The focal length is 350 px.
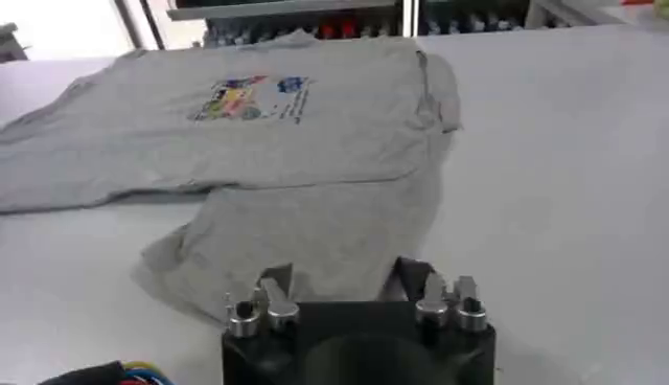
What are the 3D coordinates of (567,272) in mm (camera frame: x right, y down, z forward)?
(136, 43, 204)

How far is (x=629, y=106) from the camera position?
0.328m

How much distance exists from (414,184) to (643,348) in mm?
159

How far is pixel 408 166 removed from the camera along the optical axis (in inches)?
11.14

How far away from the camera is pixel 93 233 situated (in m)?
0.263

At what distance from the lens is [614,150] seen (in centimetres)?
28.2

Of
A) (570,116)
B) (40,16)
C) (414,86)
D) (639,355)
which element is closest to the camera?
(639,355)

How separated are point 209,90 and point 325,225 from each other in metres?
0.292

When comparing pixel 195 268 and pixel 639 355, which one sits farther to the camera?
pixel 195 268

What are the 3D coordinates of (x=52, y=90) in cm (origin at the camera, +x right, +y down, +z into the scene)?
(-40.0, -15.2, 48.0)

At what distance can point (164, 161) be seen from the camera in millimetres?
322

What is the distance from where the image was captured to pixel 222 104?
1.322 ft

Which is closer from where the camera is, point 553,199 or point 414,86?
point 553,199

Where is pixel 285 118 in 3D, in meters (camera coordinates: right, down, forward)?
(-0.055, -0.083, 0.360)

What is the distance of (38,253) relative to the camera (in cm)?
25.2

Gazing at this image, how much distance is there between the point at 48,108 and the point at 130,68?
128 millimetres

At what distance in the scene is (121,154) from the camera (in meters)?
0.339

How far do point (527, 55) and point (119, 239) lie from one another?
48.1cm

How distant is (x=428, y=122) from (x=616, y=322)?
0.696 feet

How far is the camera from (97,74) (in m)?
0.507

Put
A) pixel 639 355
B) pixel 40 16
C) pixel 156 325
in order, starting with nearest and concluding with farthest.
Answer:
pixel 639 355, pixel 156 325, pixel 40 16

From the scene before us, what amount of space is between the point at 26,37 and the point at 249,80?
2796 mm
